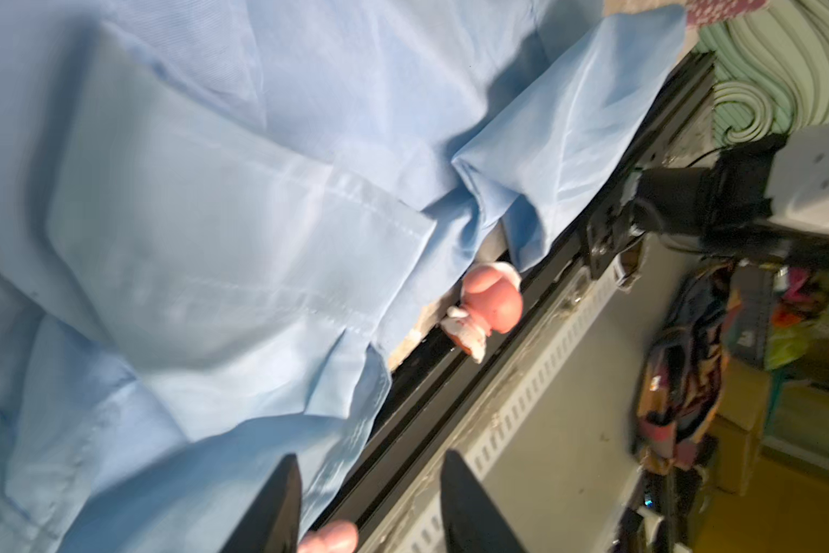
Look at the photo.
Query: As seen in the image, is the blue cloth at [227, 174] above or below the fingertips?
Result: above
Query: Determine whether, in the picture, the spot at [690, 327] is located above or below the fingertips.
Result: above
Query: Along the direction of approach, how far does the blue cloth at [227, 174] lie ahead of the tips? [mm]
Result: ~62 mm
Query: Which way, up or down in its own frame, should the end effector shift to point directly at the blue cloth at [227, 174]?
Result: up
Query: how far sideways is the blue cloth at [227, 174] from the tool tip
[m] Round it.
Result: left 0.05 m
